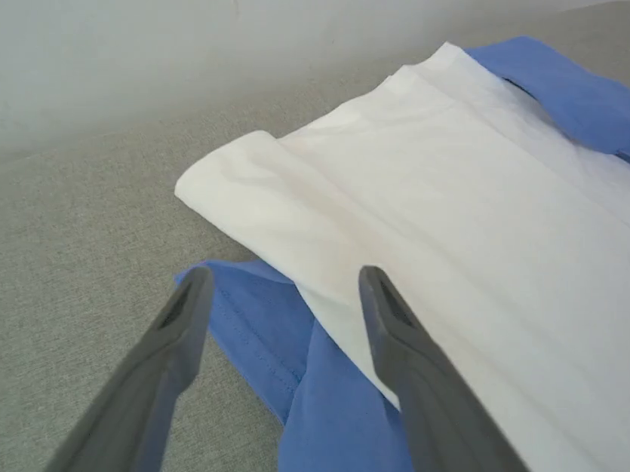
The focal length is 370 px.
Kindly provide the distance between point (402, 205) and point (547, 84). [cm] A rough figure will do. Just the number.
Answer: 18
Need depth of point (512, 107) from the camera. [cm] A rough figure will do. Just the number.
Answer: 32
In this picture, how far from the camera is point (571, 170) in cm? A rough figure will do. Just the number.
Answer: 28
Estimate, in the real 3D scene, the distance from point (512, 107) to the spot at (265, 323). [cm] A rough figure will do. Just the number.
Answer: 27
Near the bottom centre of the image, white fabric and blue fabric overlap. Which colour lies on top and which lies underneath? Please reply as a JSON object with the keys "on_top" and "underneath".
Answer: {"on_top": "white", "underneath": "blue"}
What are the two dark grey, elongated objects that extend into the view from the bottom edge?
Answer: They are the two fingers of a gripper.
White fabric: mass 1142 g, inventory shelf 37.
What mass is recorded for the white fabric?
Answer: The recorded mass of the white fabric is 1142 g.
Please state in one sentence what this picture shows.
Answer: The picture shows white and blue fabric lying on a grey textured surface beside a pale wall or panel, with two gripper fingers in the foreground.
